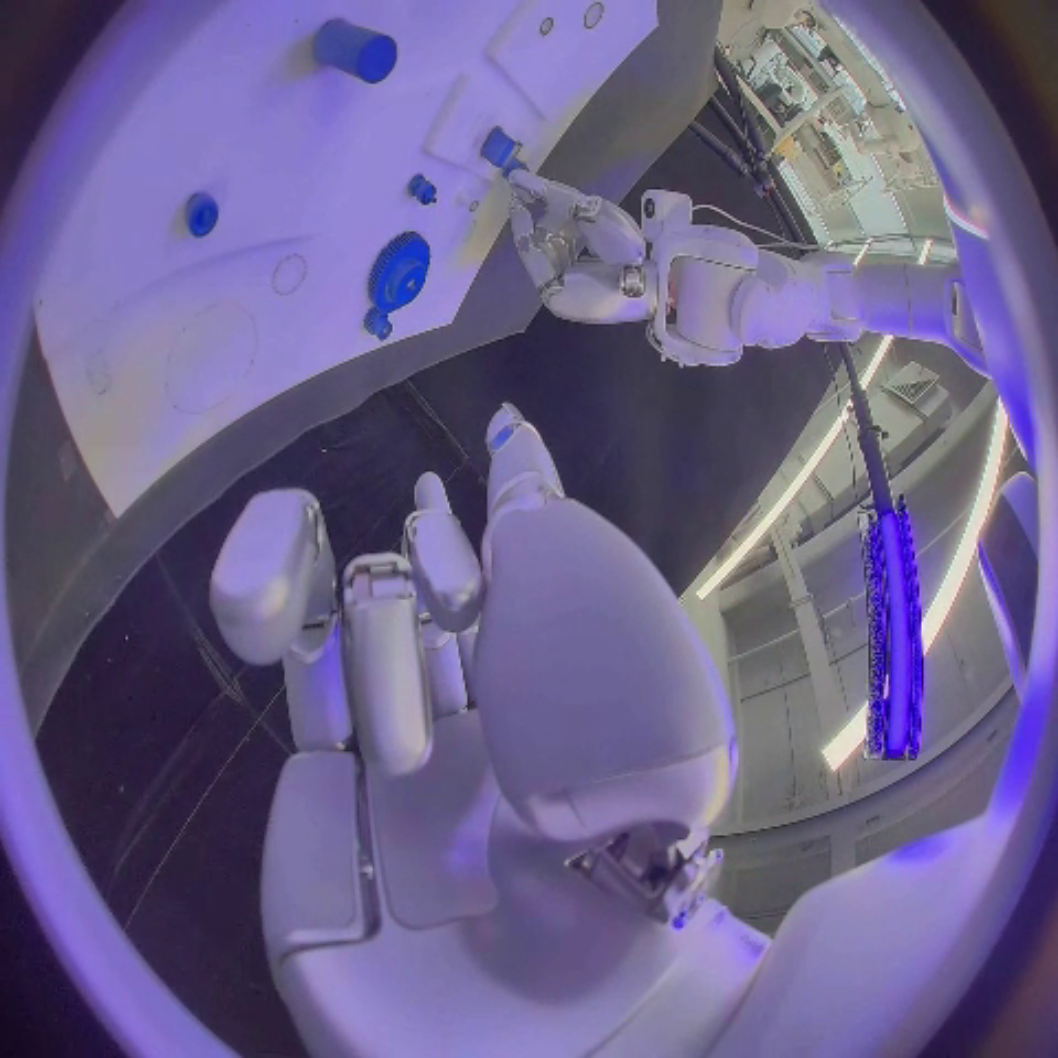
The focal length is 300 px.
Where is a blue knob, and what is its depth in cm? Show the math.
Position in the image: (397, 272)
Edge pixels: (379, 312), (419, 233)
Span in pixels = √((419 - 379)² + (312 - 233)²) = 89 px
Real span ≈ 6.3 cm
Distance from the camera = focal length · real span / span in pixels = 300 · 6.3 / 89 = 21.2 cm
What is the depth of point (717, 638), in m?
2.372
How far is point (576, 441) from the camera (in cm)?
103.5
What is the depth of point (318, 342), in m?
0.193
